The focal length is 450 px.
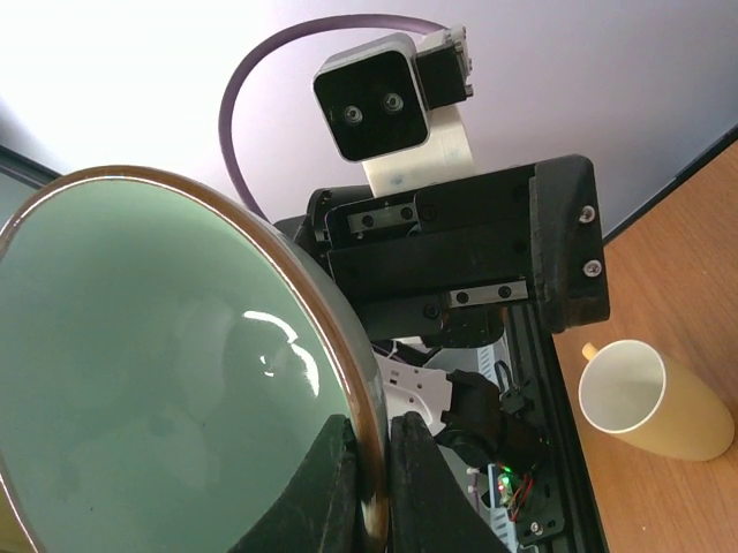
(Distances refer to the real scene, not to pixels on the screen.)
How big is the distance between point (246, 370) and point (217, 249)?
4.1cm

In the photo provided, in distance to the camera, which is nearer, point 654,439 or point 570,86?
point 654,439

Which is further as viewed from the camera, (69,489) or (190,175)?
(190,175)

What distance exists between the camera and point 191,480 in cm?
14.3

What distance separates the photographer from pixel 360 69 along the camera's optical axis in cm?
17.7

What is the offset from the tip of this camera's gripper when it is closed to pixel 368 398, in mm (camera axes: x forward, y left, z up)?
(-17, 2, 11)

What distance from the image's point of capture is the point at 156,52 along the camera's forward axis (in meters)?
0.590

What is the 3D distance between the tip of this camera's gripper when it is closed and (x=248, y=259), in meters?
0.051

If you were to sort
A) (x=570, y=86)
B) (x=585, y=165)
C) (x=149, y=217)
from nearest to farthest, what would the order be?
1. (x=149, y=217)
2. (x=585, y=165)
3. (x=570, y=86)

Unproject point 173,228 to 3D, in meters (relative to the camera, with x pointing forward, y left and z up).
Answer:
(0.114, 0.050, 0.012)

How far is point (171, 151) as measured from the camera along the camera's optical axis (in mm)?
681

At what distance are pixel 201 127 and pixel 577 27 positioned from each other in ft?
1.670

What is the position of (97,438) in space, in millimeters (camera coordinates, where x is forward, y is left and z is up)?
(144, 87, -53)

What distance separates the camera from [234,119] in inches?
24.97

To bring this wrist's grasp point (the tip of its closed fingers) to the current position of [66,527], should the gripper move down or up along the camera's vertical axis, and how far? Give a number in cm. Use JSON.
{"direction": "down", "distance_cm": 4.6}

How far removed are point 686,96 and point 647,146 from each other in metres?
0.071

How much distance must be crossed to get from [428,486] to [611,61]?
0.630 meters

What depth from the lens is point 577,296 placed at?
17.5cm

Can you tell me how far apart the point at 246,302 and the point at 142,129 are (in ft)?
2.153

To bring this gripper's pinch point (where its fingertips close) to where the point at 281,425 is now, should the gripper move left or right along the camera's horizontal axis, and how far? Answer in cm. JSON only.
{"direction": "left", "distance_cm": 2.7}

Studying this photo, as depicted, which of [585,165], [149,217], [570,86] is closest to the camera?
[149,217]

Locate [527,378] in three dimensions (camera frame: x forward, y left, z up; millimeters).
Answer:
(612, -216, -142)

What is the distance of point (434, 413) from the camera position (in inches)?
18.66

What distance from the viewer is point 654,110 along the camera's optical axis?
1.877 ft

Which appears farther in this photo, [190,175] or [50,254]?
[190,175]

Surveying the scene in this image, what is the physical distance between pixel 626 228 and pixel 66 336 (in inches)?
25.04

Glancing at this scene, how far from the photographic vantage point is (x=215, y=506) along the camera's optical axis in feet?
0.460
